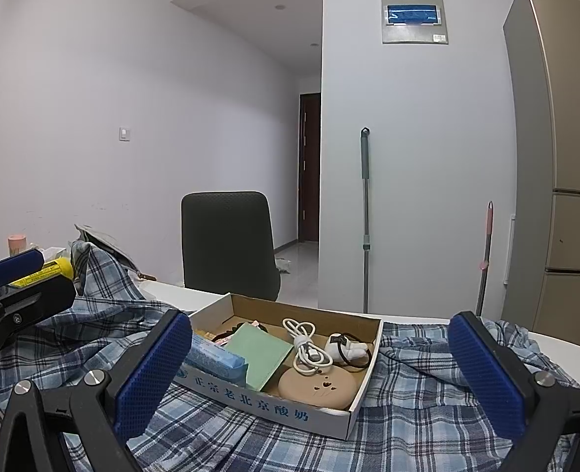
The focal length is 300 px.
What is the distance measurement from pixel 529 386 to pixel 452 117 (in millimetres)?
1412

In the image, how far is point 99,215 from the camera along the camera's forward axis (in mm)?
1644

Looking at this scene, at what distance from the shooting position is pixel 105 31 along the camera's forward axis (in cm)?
134.9

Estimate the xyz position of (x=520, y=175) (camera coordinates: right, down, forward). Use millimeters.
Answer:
(978, -254, 1007)

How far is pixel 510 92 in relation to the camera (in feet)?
3.300

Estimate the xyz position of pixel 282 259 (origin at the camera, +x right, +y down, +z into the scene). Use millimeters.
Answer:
(-87, 288, 3658)

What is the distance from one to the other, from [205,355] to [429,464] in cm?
23.0

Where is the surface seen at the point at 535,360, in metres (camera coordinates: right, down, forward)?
(0.273, 0.147, 0.238)

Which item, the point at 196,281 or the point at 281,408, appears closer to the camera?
the point at 281,408

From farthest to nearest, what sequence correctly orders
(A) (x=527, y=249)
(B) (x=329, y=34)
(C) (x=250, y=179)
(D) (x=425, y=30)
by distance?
1. (C) (x=250, y=179)
2. (B) (x=329, y=34)
3. (D) (x=425, y=30)
4. (A) (x=527, y=249)

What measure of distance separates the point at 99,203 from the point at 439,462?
2006 millimetres

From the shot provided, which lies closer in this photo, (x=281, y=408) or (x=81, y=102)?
(x=281, y=408)

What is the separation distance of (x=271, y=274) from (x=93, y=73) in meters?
1.619

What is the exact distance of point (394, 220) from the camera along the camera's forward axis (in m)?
1.360

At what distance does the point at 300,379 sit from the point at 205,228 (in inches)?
36.43

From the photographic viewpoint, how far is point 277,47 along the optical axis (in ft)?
9.852

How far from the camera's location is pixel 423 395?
278mm

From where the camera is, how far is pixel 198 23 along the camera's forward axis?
6.913ft

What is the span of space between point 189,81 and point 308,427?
2.576 meters

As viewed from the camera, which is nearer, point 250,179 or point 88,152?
point 88,152

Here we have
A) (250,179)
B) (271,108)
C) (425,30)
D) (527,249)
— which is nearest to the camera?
(527,249)

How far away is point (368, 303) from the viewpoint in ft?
4.828

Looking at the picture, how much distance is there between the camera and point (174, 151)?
219.9 cm
